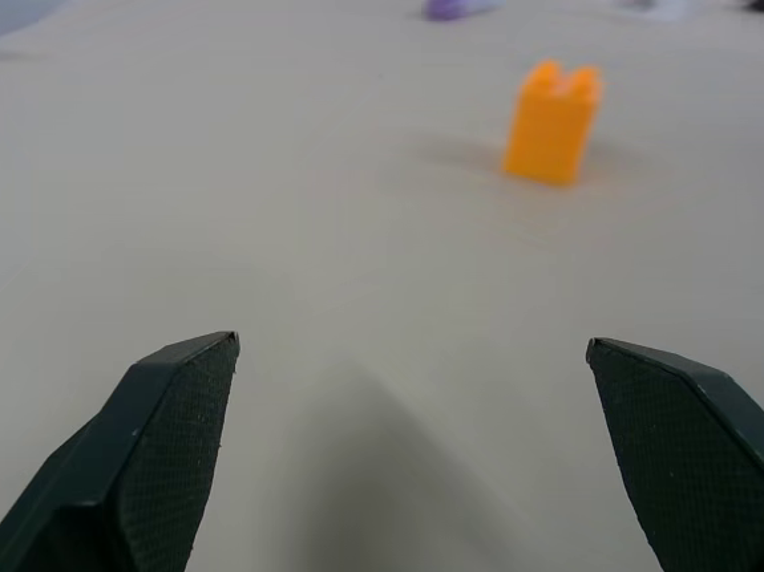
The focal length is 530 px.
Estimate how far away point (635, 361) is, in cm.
8.6
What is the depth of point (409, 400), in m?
0.14
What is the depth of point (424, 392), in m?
0.15
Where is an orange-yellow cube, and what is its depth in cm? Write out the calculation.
Pixel: (552, 120)
Edges: (534, 180), (566, 74)
Size in pixels = √((566 − 534)² + (180 − 74)²) = 111 px
Actual size ≈ 4.6 cm
Depth = focal length × actual size / size in pixels = 530 × 4.6 / 111 = 22.0 cm
